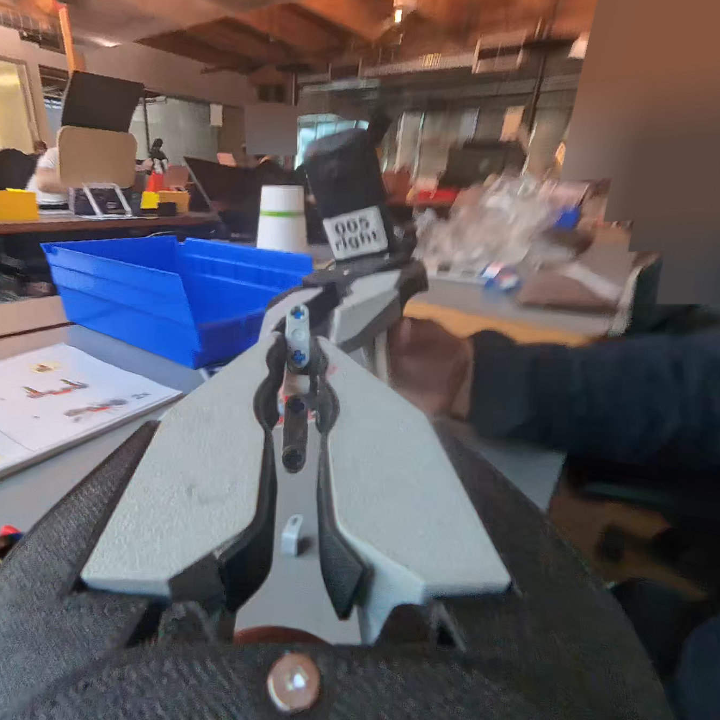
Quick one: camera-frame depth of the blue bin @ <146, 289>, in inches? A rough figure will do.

Depth: 17 in.

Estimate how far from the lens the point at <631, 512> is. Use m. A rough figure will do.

Roughly 1.38 m.

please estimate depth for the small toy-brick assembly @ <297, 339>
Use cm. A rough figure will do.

It's 14 cm away.

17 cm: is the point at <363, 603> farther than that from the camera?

no

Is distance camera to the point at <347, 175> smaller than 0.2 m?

no

